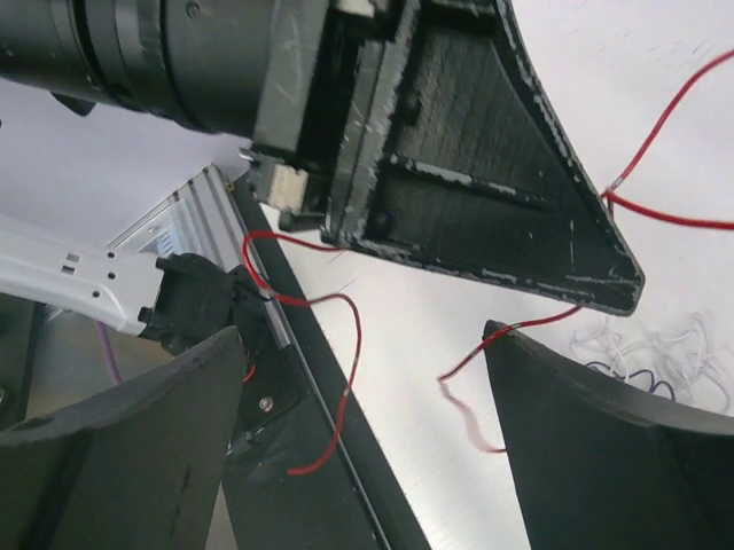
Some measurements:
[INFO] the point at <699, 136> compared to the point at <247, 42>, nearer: The point at <247, 42>
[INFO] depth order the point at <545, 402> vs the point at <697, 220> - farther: The point at <697, 220>
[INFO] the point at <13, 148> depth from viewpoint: 54 cm
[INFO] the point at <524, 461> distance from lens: 11 cm
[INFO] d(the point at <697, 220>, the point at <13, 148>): 74 cm
